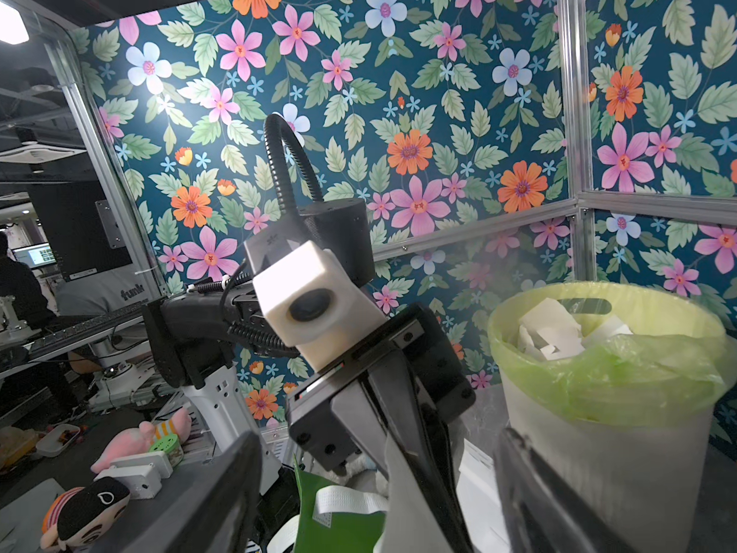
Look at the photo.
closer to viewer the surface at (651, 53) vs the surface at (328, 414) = the surface at (328, 414)
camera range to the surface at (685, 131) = 482 mm
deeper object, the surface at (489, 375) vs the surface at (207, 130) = the surface at (489, 375)
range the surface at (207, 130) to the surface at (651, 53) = 834 mm
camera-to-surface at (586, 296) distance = 525 mm
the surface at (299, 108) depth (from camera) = 666 mm
